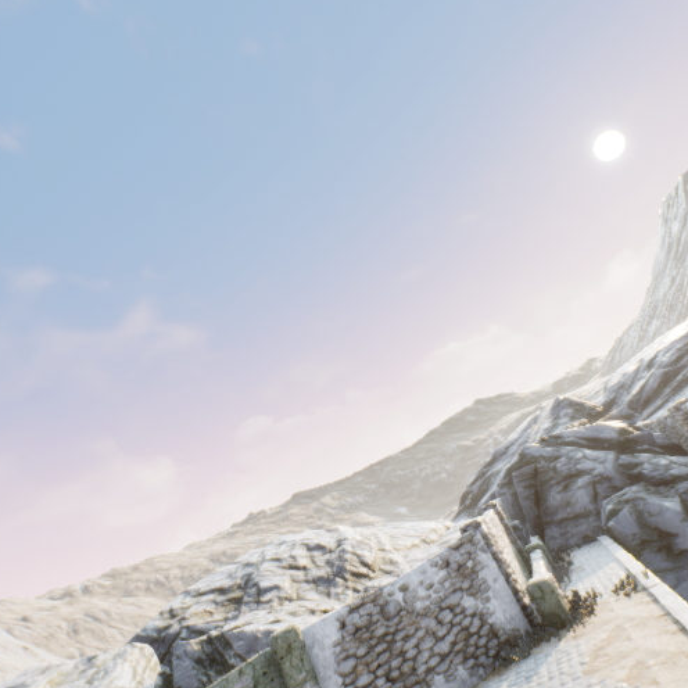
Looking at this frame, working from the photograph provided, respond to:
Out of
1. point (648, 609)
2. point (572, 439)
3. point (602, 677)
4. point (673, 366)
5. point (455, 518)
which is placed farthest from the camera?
point (455, 518)

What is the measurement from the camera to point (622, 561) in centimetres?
1318

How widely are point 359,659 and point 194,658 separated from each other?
5.37 metres

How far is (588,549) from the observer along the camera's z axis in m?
17.0

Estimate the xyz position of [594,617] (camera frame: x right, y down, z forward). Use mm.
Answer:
(6297, 6903, 10674)

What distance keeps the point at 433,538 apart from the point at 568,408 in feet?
40.1

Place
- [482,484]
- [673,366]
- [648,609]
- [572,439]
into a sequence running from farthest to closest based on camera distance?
[482,484] → [673,366] → [572,439] → [648,609]

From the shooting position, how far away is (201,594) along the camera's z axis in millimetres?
20254

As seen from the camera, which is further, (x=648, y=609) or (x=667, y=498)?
(x=667, y=498)

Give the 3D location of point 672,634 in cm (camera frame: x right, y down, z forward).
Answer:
(631, 560, 808)

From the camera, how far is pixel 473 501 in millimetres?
30851

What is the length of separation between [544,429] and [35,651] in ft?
238

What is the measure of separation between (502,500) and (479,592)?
12.7m

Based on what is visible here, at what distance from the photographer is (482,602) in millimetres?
11655

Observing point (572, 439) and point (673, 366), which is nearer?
point (572, 439)

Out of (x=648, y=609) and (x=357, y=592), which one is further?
(x=357, y=592)

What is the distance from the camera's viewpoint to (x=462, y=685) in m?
10.6

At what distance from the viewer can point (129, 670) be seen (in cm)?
1332

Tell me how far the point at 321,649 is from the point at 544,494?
1440 cm

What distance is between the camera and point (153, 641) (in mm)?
16696

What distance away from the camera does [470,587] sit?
1180 centimetres

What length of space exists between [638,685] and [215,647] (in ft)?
35.9

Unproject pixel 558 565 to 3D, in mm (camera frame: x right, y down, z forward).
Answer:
(8646, 8945, 17210)
